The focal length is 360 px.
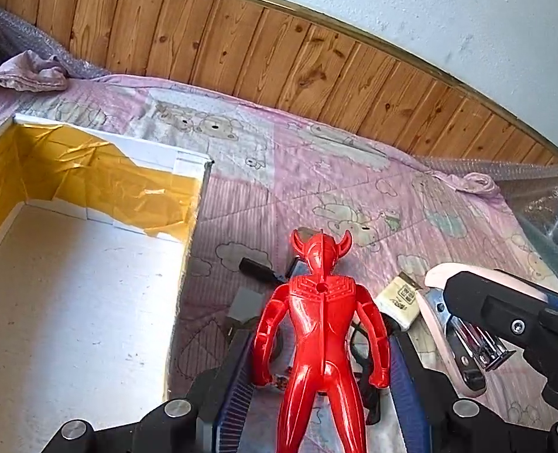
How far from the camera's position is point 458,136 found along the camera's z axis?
0.750m

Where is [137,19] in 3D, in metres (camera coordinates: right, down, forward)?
(-0.274, -0.387, 0.557)

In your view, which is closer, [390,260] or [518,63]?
[390,260]

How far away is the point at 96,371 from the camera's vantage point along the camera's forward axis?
26.5cm

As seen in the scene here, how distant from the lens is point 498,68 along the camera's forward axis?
62.9 cm

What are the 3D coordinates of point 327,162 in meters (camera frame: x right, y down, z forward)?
(0.088, -0.118, 0.654)

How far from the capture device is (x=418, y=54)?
626 mm

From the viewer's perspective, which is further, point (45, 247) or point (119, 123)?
point (119, 123)

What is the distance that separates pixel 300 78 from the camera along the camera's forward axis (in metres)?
0.663

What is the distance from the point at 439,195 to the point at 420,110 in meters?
0.192

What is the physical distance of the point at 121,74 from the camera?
62.6 cm

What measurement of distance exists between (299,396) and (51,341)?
272 mm

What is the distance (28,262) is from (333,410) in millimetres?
348

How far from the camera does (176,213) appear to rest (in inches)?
14.61

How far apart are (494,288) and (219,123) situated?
58.1cm

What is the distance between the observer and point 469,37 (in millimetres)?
589

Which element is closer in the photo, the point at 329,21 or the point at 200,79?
the point at 329,21

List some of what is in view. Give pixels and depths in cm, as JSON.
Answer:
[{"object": "open box", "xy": [78, 298], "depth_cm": 30.7}]
